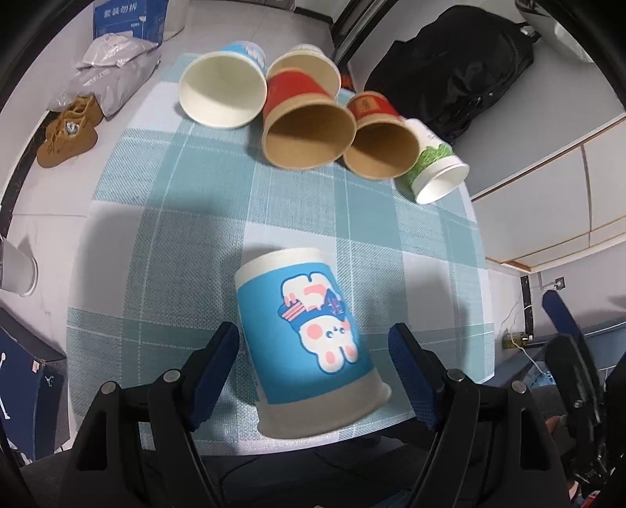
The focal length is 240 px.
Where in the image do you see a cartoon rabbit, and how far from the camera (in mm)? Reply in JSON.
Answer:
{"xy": [309, 340], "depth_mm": 92}

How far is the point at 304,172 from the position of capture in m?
0.187

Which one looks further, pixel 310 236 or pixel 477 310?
pixel 477 310

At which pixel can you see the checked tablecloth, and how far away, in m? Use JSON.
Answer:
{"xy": [196, 219], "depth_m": 0.141}

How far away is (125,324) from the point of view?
0.106 m

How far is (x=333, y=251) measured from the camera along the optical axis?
17.7cm

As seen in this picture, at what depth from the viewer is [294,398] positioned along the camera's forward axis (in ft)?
0.271

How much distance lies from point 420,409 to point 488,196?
50.4cm

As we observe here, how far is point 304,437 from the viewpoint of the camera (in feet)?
0.247

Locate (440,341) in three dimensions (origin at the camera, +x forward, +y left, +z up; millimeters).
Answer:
(200, -122, -71)

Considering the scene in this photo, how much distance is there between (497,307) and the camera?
101.9 cm

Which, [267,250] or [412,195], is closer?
[267,250]

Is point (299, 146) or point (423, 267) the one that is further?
point (423, 267)

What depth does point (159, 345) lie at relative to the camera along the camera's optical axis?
0.368 ft

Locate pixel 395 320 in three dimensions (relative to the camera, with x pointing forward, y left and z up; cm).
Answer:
(18.4, -6.7, -4.3)

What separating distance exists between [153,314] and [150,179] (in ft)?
0.300

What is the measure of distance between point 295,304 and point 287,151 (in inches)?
5.36

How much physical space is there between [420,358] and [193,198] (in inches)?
6.22

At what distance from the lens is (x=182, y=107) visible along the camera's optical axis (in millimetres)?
138
